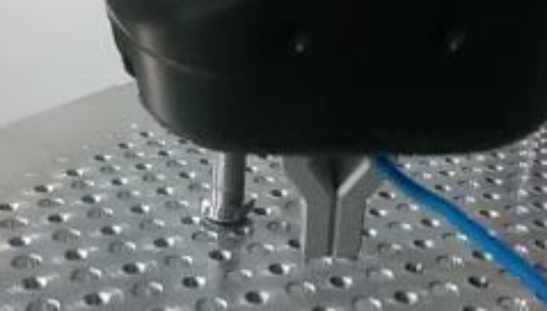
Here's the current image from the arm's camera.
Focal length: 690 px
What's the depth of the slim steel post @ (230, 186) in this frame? 24.2 centimetres
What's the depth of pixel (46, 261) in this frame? 20.9 centimetres
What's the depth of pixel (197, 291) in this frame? 19.9 centimetres
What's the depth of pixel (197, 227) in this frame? 24.0 centimetres
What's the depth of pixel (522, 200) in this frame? 28.7 centimetres
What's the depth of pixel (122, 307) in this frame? 18.8 centimetres
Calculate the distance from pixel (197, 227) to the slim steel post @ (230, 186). 1.8 centimetres
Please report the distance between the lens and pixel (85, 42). 132.4 centimetres
